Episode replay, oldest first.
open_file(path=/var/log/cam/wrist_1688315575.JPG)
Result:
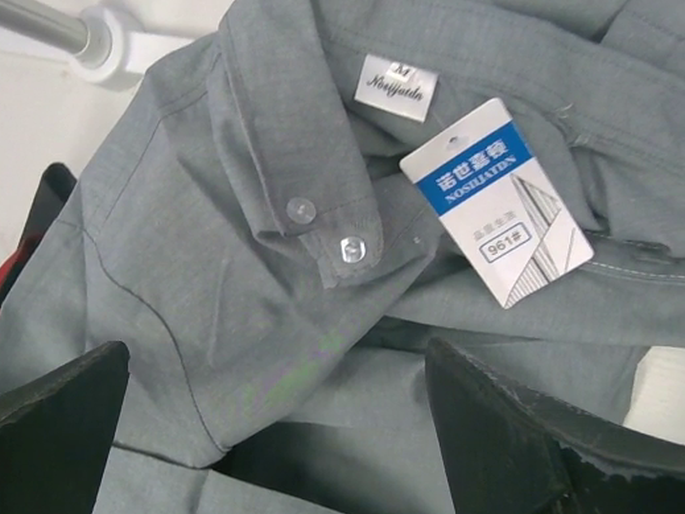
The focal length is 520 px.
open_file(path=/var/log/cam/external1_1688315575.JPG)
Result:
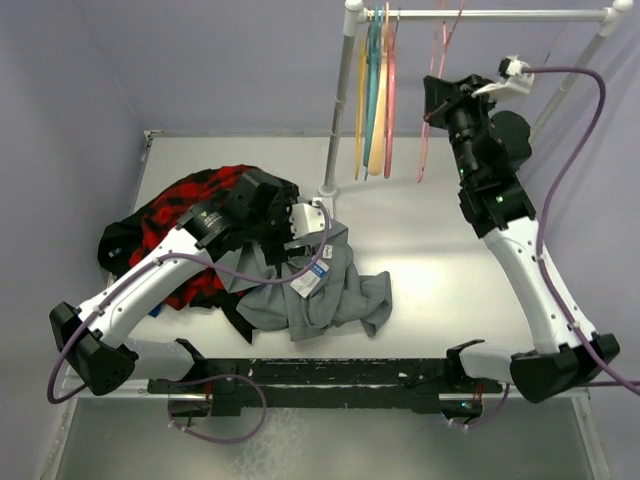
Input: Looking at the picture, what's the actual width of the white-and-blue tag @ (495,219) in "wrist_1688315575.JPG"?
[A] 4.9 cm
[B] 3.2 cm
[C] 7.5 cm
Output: [A]
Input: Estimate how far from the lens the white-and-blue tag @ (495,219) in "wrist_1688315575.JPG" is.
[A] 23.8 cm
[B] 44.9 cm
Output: [A]
